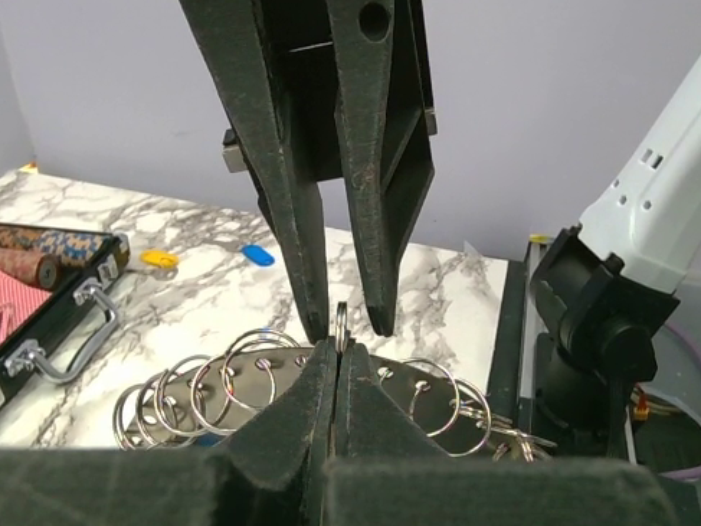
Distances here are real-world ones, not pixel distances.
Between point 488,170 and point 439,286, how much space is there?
165mm

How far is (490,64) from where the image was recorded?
61.7cm

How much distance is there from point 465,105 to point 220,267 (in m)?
0.33

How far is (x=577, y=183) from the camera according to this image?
25.62 inches

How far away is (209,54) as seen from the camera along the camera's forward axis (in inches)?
5.92

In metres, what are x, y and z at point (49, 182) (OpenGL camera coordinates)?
(-0.420, 0.112, -0.800)

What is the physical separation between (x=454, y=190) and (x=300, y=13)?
549mm

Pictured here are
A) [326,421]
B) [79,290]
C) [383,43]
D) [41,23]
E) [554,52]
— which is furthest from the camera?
[41,23]

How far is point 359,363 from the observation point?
0.414 feet

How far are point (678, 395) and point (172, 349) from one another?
1.454 feet

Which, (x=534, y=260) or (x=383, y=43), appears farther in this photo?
(x=534, y=260)

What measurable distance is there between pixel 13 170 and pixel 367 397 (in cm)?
89.5

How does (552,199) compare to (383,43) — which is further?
(552,199)

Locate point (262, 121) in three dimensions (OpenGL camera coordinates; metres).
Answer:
(-0.023, 0.037, -0.151)

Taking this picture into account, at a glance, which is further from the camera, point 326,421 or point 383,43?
point 383,43

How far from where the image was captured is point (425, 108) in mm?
183

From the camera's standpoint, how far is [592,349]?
0.36 m

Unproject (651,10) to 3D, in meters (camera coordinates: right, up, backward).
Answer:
(0.295, 0.247, -0.550)

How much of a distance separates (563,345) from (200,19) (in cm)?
32.2

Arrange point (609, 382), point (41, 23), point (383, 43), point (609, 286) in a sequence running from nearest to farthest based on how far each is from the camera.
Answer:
point (383, 43) → point (609, 286) → point (609, 382) → point (41, 23)

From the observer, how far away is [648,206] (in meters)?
0.34

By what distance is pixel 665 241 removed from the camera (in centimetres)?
33.5

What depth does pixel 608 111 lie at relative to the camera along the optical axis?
60.5 cm
